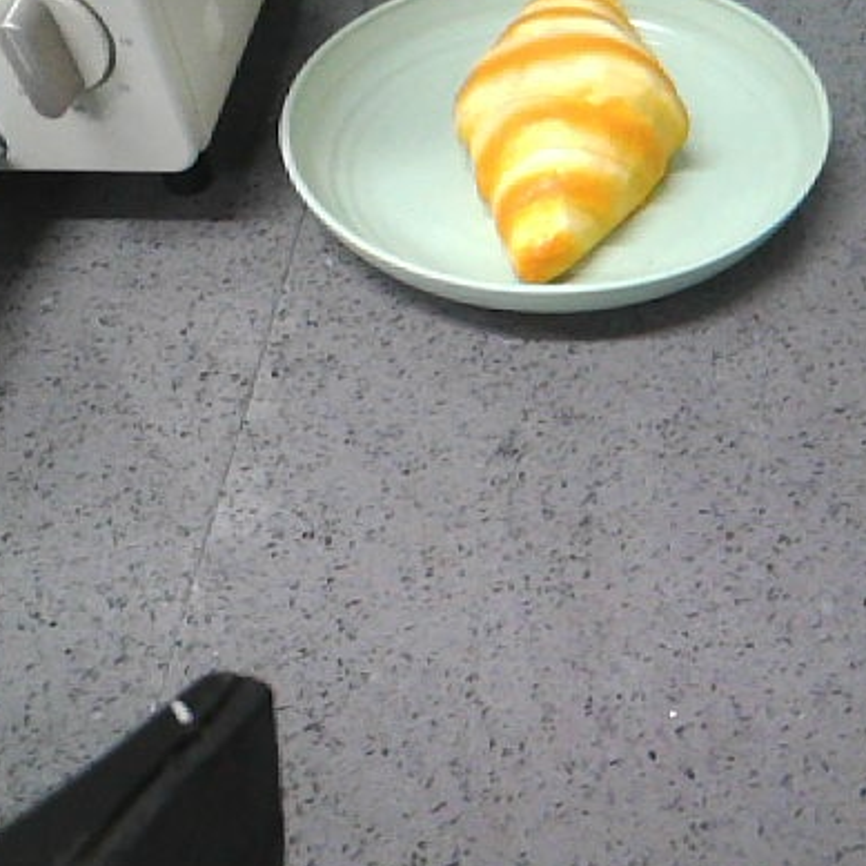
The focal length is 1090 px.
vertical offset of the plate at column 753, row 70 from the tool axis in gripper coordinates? up by 57 mm
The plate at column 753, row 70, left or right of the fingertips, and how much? right by 67 mm
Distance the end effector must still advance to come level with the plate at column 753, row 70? about 357 mm
